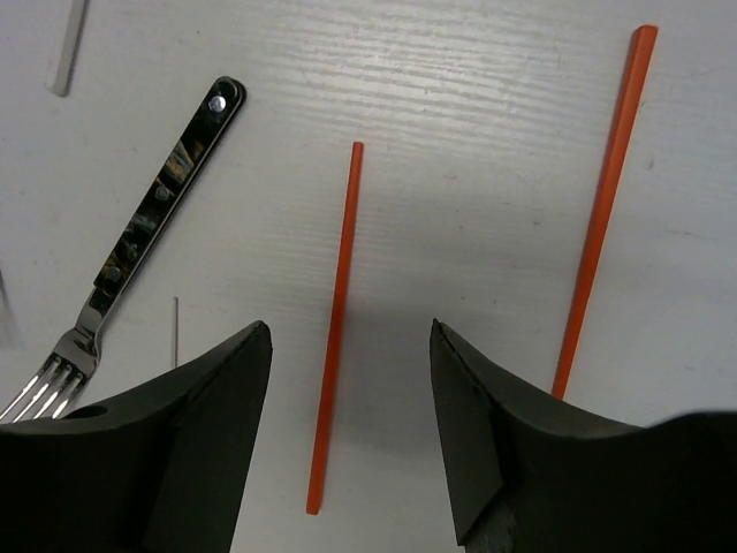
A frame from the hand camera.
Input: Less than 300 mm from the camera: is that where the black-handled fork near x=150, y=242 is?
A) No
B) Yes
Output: B
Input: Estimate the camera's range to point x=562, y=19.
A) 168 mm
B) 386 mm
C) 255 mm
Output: A
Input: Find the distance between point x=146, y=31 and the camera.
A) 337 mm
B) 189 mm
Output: B
